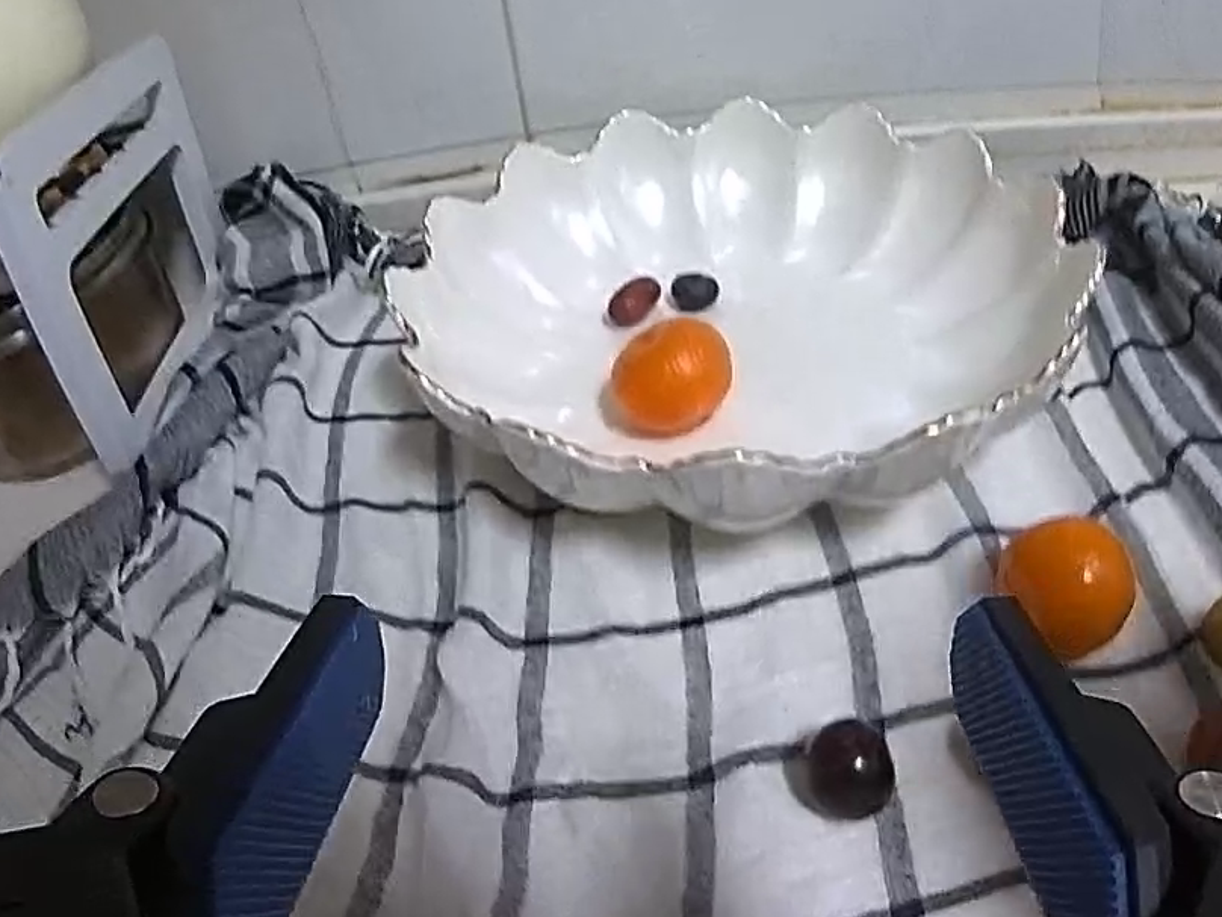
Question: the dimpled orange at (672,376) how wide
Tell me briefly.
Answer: Close to 1.8 in.

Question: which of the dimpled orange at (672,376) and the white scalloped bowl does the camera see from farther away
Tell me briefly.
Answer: The white scalloped bowl.

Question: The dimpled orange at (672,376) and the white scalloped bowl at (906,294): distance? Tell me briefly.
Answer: Somewhere around 5.6 in.

